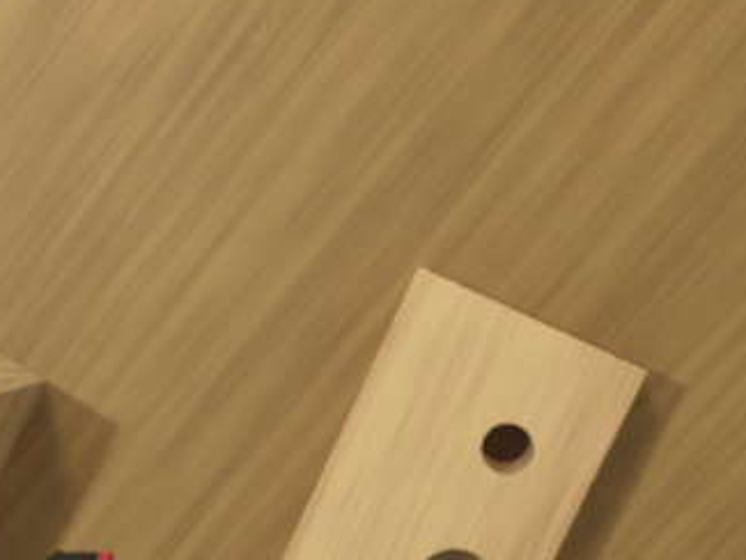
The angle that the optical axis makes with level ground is 85°.
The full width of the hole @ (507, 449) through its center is 1.2 centimetres.
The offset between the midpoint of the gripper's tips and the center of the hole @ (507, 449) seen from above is 2.1 centimetres.
